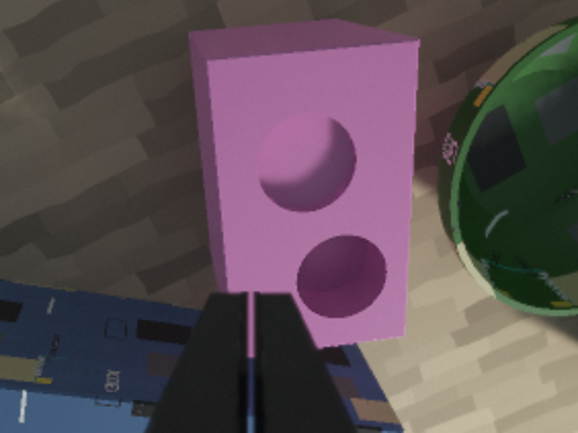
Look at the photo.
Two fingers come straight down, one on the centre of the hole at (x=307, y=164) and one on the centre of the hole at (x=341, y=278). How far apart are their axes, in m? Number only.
0.03
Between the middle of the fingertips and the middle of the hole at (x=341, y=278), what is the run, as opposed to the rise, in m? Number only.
0.04
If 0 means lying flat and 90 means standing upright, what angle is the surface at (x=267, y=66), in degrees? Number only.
1
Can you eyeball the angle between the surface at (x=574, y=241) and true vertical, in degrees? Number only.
39
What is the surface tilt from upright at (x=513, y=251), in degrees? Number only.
39
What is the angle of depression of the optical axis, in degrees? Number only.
67
